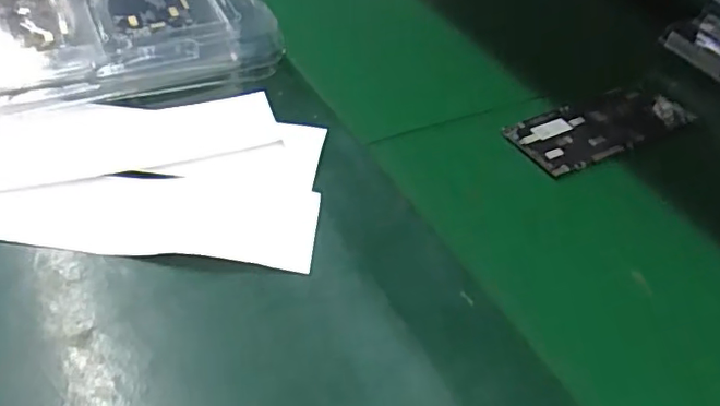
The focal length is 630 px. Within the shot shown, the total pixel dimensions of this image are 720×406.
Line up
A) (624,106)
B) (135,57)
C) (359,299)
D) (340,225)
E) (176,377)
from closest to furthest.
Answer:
(176,377) < (359,299) < (340,225) < (135,57) < (624,106)

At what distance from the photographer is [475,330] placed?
0.806 ft

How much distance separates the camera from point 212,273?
10.09 inches

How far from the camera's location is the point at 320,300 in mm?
252

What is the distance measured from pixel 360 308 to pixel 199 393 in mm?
69

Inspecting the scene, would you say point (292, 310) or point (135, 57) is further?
point (135, 57)

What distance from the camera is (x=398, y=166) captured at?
1.040 ft

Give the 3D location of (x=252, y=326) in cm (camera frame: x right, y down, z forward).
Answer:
(-4.1, 4.8, 24.3)

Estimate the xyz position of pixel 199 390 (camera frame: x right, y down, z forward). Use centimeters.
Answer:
(-5.7, 6.7, 22.4)

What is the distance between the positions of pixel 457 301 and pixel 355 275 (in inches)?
1.70

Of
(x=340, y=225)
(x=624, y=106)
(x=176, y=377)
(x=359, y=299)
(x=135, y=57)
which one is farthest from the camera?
(x=624, y=106)

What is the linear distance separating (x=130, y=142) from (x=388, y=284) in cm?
17.3

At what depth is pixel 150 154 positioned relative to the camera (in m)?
0.35

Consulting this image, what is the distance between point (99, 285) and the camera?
0.814 feet

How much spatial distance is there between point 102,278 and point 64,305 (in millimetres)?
17

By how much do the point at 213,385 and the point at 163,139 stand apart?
160mm

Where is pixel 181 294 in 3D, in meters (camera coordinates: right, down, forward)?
(-0.071, 0.036, 0.249)

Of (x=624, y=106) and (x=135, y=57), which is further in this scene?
(x=624, y=106)

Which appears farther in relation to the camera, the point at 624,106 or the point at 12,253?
the point at 624,106

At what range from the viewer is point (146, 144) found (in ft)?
1.12

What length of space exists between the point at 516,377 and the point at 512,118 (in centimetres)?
17.6

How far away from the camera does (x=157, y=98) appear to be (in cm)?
34.0

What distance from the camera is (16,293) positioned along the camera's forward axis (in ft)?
0.79
